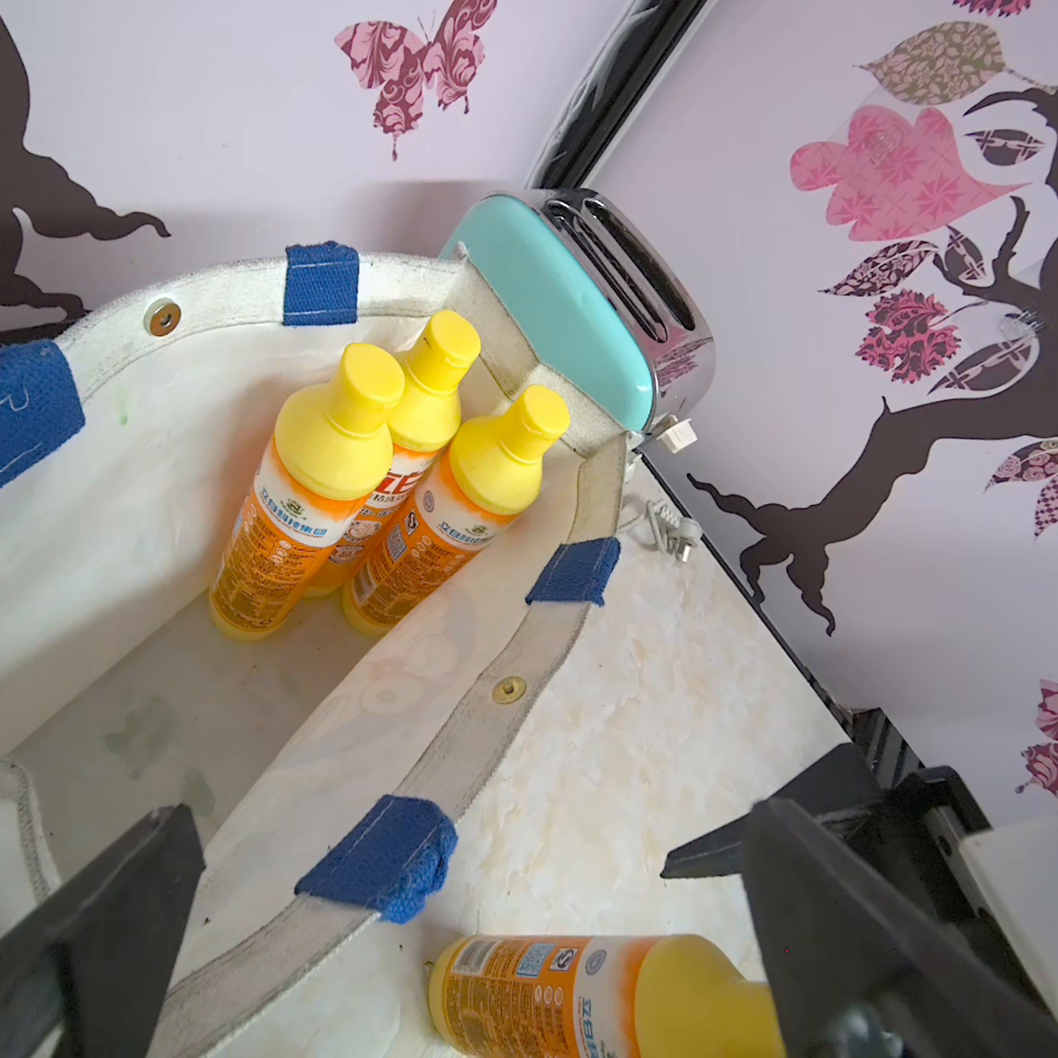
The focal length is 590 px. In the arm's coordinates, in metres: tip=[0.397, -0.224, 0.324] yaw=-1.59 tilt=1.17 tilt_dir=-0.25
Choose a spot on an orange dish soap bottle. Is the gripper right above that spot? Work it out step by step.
Orange dish soap bottle: at (332, 450)
Going straight down, the gripper lands at: (293, 905)
Gap right in the image ≈ -0.010 m, after correcting for the viewing angle (in raw pixels, the point is right of the landing spot)
Gap up in the image ≈ 0.158 m
Image right, in the arm's axes = (cos(yaw), sin(yaw)) = (cos(-1.59), sin(-1.59)) = (-0.019, -1.000)
Image up, in the arm's axes = (-sin(yaw), cos(yaw)) = (1.000, -0.019)
Move = gap right * image right + gap up * image up = -0.010 * (-0.019, -1.000) + 0.158 * (1.000, -0.019) = (0.158, 0.007) m
Target = tip + move = (0.397, -0.224) + (0.158, 0.007) = (0.555, -0.217) m
Distance to move = sqrt(0.158^2 + 0.007^2) = 0.158 m
Lined up (within 0.02 m)? 0.158 >= 0.02, so no
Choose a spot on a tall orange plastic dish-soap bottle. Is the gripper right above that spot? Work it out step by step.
Tall orange plastic dish-soap bottle: at (480, 487)
Going straight down, the gripper lands at: (293, 905)
Gap right in the image ≈ 0.069 m
Gap up in the image ≈ 0.173 m
Image right, in the arm's axes = (cos(yaw), sin(yaw)) = (cos(-1.59), sin(-1.59)) = (-0.019, -1.000)
Image up, in the arm's axes = (-sin(yaw), cos(yaw)) = (1.000, -0.019)
Move = gap right * image right + gap up * image up = 0.069 * (-0.019, -1.000) + 0.173 * (1.000, -0.019) = (0.172, -0.072) m
Target = tip + move = (0.397, -0.224) + (0.172, -0.072) = (0.569, -0.296) m
Distance to move = sqrt(0.172^2 + (-0.072)^2) = 0.186 m
Lined up (within 0.02 m)? 0.186 >= 0.02, so no
